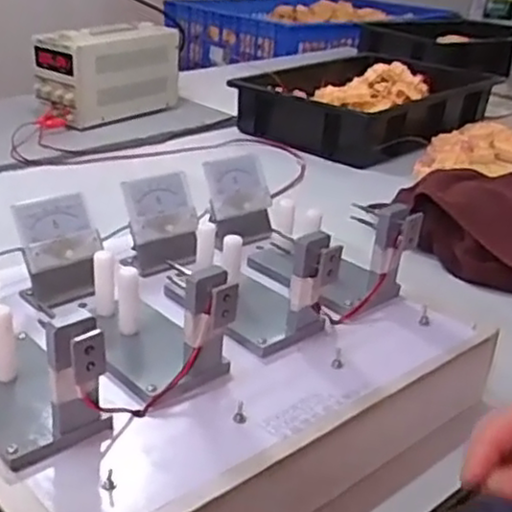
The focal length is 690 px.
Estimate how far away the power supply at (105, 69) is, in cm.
131.0
